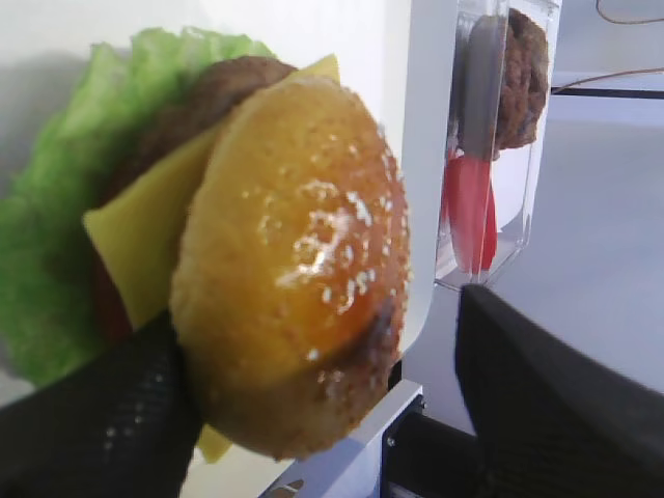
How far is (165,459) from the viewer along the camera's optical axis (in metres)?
0.089

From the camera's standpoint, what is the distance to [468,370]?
0.114 meters

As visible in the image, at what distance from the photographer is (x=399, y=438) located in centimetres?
48.0

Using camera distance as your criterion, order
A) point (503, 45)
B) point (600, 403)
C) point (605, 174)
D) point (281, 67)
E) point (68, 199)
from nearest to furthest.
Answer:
point (600, 403)
point (68, 199)
point (281, 67)
point (503, 45)
point (605, 174)

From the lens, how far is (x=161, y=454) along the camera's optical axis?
8.7 cm

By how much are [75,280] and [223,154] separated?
5.3 centimetres

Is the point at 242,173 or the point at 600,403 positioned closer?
the point at 600,403

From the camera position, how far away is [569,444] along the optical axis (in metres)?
0.070

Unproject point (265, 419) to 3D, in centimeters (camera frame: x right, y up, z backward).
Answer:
(-1.2, -3.5, -9.3)

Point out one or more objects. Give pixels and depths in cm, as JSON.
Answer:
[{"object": "bun", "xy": [296, 260], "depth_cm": 8.8}]

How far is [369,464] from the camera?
46.3cm

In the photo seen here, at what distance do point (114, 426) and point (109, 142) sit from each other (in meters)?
0.075

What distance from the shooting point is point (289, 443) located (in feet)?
0.322

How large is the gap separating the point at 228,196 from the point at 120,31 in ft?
0.271

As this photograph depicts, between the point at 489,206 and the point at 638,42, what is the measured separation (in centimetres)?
98.1

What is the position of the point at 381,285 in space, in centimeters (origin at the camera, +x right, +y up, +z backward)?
(1.0, -1.3, -10.9)

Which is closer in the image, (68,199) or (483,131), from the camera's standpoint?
(68,199)

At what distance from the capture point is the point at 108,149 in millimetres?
122
